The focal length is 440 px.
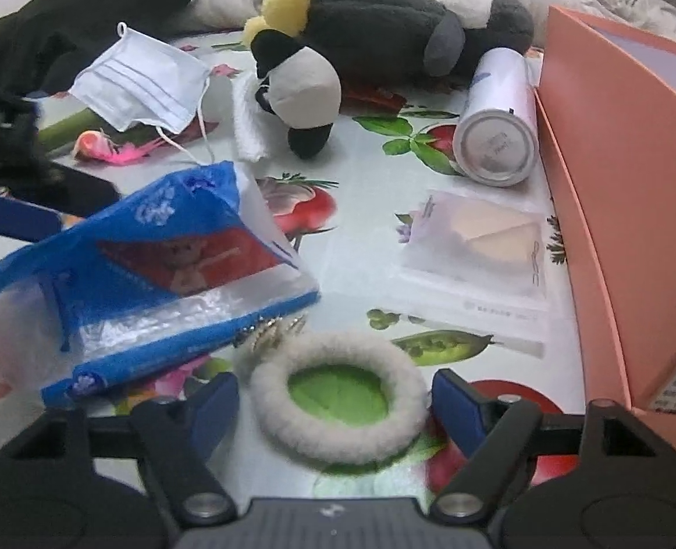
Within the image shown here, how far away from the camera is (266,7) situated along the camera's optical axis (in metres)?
0.315

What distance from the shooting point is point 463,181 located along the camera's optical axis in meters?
0.294

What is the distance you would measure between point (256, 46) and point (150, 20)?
0.469 meters

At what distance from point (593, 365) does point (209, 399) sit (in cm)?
15.2

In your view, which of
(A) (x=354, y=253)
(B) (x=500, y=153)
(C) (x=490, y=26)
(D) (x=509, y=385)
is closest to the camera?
(D) (x=509, y=385)

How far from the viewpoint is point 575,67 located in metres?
0.230

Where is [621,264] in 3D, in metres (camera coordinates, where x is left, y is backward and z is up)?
(-0.116, -0.150, 0.004)

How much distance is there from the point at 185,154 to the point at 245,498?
0.276 metres

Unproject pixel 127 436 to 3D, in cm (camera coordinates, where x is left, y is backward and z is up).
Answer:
(4.9, -8.6, -3.7)

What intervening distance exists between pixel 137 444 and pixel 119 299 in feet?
0.312

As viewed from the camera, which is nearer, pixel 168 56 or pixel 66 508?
pixel 66 508

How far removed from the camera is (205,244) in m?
0.172

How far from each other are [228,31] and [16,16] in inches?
15.21

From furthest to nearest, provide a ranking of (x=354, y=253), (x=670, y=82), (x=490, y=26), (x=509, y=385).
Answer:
(x=490, y=26) > (x=670, y=82) > (x=354, y=253) > (x=509, y=385)

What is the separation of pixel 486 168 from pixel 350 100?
0.168 meters

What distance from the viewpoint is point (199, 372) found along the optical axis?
0.175 meters

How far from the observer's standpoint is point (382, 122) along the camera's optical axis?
35.7cm

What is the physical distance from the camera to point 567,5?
503 millimetres

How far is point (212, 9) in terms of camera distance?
2.088 ft

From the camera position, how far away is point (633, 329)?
0.132 m

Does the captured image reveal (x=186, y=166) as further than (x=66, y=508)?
Yes

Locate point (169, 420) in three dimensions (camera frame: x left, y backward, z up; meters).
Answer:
(0.038, -0.087, -0.033)

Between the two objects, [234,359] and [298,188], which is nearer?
[234,359]
